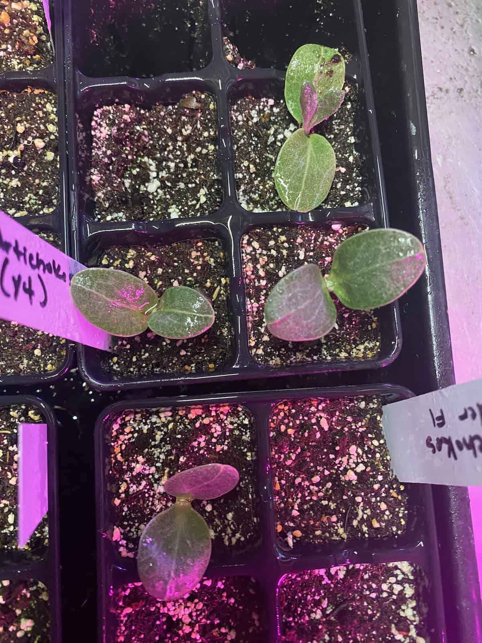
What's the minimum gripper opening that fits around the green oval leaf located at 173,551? 1.9cm
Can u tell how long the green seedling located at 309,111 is 4.8cm
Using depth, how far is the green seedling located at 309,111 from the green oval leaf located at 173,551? 12.5cm
